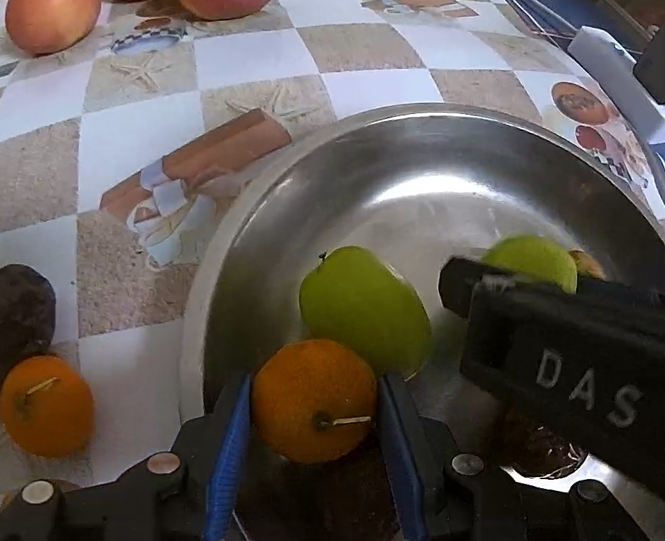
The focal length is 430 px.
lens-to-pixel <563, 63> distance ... 27 cm
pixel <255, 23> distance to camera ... 25 cm
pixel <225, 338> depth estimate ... 13 cm
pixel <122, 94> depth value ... 20 cm
